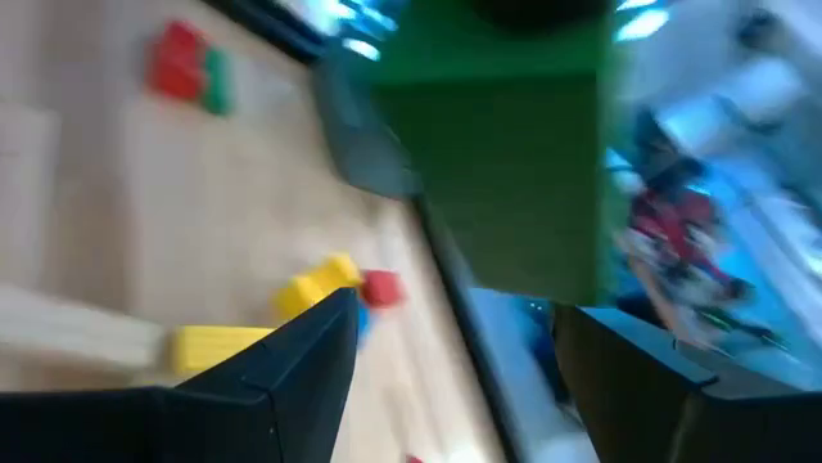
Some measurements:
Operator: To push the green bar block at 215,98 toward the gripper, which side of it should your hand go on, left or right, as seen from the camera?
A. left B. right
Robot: A.
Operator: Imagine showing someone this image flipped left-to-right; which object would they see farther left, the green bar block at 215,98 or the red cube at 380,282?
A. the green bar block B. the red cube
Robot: B.
